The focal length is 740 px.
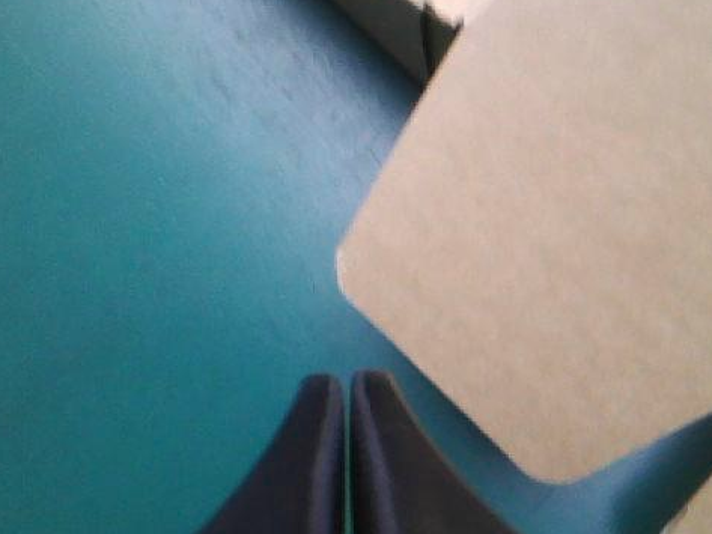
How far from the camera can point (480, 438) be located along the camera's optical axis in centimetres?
33.6

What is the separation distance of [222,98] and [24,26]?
12.0cm

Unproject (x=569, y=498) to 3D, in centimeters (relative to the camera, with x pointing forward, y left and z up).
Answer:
(32.6, -9.1, -9.9)

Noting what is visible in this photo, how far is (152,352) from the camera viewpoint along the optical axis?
0.36m

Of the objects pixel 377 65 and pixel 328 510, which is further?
pixel 377 65

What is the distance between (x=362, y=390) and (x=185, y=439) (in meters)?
0.26

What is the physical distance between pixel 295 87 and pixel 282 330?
4.76 inches

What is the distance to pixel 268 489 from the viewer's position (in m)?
0.08

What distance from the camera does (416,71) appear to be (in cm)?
35.7

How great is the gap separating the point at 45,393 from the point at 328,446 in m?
0.31

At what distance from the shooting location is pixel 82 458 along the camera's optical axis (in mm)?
358

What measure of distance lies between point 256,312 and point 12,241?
133mm

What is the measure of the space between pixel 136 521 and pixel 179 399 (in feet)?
0.19

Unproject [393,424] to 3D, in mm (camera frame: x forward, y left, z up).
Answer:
(99, -5, -21)

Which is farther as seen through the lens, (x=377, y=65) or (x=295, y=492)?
(x=377, y=65)

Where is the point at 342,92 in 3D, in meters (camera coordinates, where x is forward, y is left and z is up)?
(0.365, 0.007, 0.087)

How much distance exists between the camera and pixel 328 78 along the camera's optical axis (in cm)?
36.7

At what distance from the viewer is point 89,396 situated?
14.22 inches

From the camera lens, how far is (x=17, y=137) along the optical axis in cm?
38.4

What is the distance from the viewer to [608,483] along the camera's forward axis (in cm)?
32.5

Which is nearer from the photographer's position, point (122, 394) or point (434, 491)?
point (434, 491)
